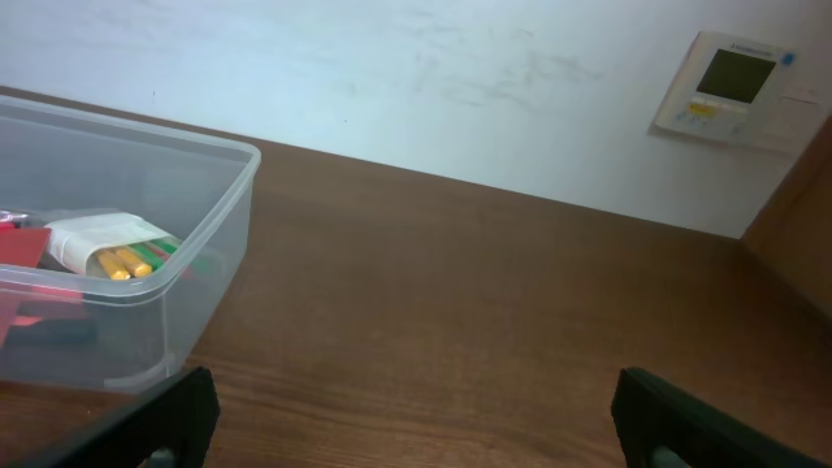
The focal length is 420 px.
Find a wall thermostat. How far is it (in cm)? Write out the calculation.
Position in the image: (720, 105)
Opposite edges: (713, 140), (737, 37)
Size in the image = sqrt((737 - 713)^2 + (140 - 37)^2) = 106 px
Actual size ≈ 13.1 cm
Distance from the camera = focal length * actual size / size in the image = 420 * 13.1 / 106 = 51.9 cm
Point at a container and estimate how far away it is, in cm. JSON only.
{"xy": [85, 160], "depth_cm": 34.5}
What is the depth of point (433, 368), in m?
0.32
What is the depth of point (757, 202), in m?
0.64
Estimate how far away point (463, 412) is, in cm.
29.3
